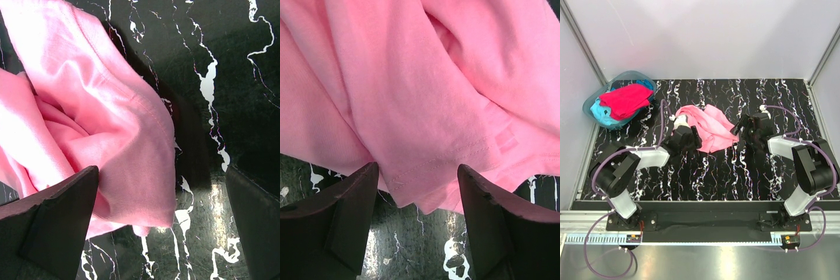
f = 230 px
### How much does the wrist need to advance for the fingertips to be even with the pink t-shirt at column 109, row 128?
~34 millimetres

### Operator question: is the pink t-shirt at column 109, row 128 on the right of the gripper?
no

